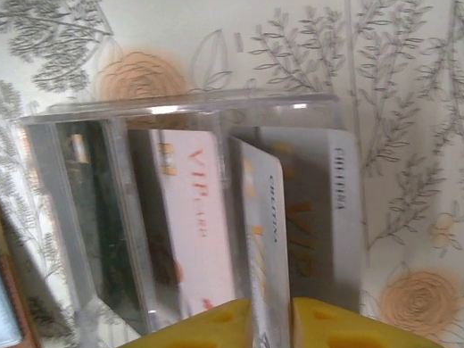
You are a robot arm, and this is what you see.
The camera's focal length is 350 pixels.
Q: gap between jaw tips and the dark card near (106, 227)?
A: 74 millimeters.
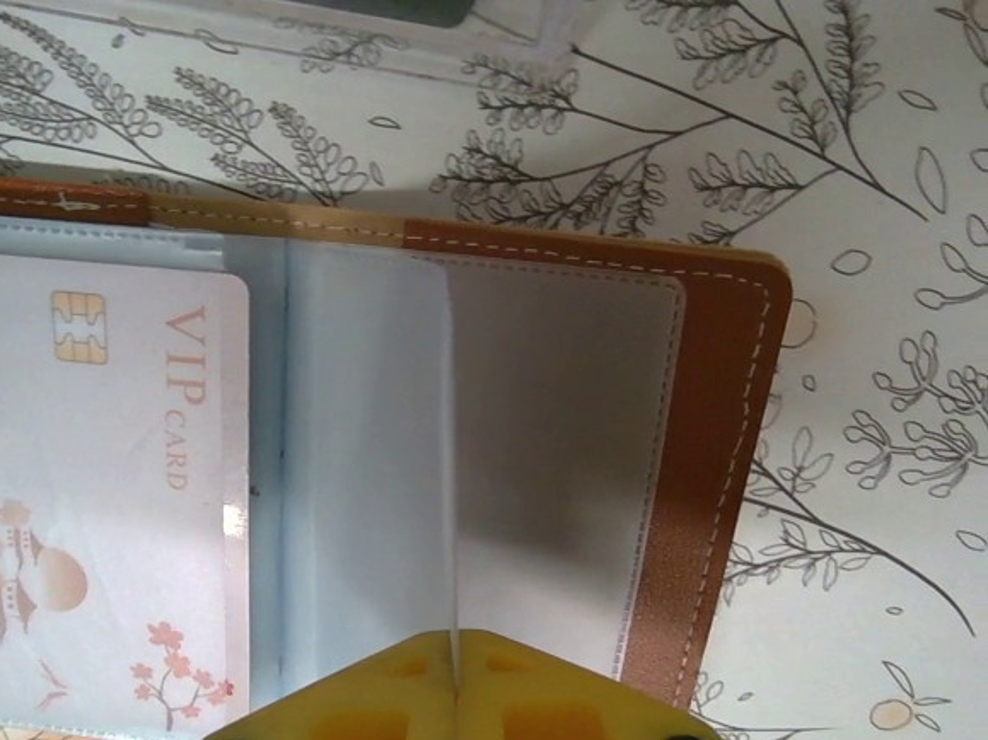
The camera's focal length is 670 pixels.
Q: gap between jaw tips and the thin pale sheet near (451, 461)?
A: 33 millimeters.
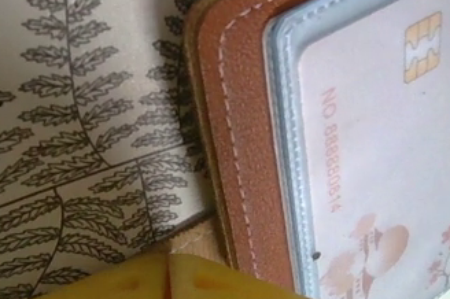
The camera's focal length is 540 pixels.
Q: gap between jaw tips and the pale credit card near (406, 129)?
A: 52 millimeters.
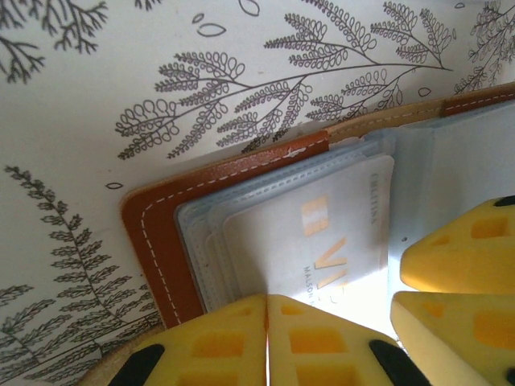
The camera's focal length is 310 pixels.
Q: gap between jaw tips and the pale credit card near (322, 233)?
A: 28 millimeters.
